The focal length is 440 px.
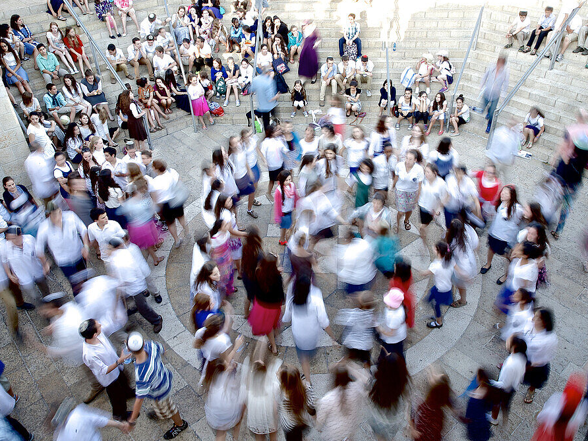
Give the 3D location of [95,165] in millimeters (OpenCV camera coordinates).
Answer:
(-3341, -931, 7391)

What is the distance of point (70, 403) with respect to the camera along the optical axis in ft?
12.4

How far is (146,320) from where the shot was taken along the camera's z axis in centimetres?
610

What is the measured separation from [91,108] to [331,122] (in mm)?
5855

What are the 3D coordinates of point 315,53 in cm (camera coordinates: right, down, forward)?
(56, -431, 1132)

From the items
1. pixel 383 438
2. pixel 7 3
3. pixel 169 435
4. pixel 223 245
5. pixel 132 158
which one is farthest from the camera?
pixel 7 3

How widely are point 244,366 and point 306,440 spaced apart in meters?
1.10

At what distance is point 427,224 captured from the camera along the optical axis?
264 inches

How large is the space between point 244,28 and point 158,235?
8051mm

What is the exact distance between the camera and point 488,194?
642cm

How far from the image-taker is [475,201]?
20.3 ft

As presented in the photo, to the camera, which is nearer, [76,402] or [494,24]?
[76,402]

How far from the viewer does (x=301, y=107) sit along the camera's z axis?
1164cm

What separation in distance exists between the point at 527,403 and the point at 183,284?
4.82 m

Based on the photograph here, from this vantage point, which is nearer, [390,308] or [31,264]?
[390,308]

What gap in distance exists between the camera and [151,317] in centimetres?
580

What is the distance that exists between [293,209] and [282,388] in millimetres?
3390

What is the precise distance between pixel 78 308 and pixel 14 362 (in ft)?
6.64

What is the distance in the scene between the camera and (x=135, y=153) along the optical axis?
7.31 meters

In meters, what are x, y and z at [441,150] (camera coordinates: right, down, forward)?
(2.32, -1.10, 6.87)

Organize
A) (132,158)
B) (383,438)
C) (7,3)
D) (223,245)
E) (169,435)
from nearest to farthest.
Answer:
1. (383,438)
2. (169,435)
3. (223,245)
4. (132,158)
5. (7,3)

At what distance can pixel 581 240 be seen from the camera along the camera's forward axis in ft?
22.9

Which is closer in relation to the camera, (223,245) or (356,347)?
(356,347)
